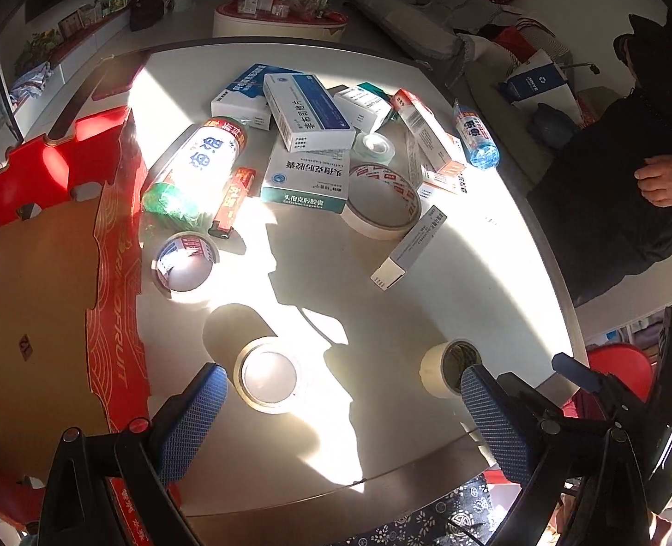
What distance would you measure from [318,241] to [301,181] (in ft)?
0.168

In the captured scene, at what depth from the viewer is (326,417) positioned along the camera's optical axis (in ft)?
0.585

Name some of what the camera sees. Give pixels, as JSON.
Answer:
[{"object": "red cardboard box", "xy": [113, 315]}]

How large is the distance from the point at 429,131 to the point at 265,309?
0.802ft

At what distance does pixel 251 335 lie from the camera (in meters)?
0.187

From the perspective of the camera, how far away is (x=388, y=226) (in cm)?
24.4

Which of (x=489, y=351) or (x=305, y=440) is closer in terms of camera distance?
(x=305, y=440)

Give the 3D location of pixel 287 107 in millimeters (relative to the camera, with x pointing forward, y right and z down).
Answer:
(220, -44, -148)

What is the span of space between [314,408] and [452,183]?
263 millimetres

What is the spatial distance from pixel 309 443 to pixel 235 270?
0.442ft

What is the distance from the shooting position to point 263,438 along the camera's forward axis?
0.526 feet

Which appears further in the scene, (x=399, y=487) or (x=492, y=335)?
(x=492, y=335)

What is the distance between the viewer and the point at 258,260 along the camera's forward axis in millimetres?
210

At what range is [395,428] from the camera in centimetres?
18.9

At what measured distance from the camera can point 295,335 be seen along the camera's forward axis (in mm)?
197

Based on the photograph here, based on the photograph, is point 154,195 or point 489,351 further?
point 489,351

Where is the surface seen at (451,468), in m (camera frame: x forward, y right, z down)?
(0.184, 0.097, 0.165)

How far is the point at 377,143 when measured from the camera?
308mm
